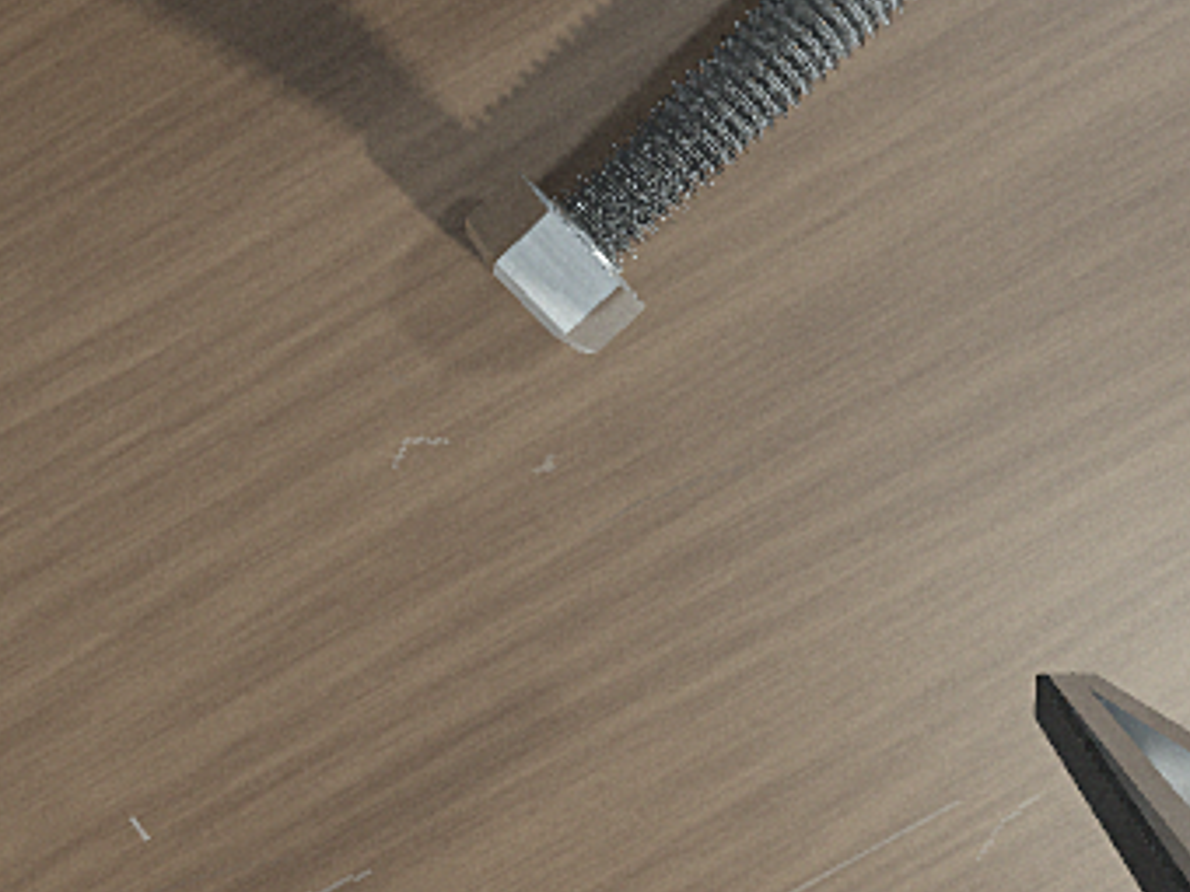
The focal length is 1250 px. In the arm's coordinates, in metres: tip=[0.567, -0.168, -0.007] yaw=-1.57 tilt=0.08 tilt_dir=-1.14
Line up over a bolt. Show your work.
Bolt: at (691, 134)
Spot straight below the gripper: (510, 501)
Error right in the picture ≈ 0.022 m
Error up in the picture ≈ 0.045 m
Picture right, in the arm's axes = (cos(yaw), sin(yaw)) = (cos(-1.57), sin(-1.57)) = (0.001, -1.000)
Picture up, in the arm's axes = (-sin(yaw), cos(yaw)) = (1.000, 0.001)
Move = error right × picture right + error up × picture up = 0.022 × (0.001, -1.000) + 0.045 × (1.000, 0.001) = (0.045, -0.022) m
New position = tip + move = (0.567, -0.168) + (0.045, -0.022) = (0.612, -0.190) m
Length of the move = √(0.045² + (-0.022)²) = 0.050 m
Lined up already (within 0.02 m)? 0.050 ≥ 0.02, so no
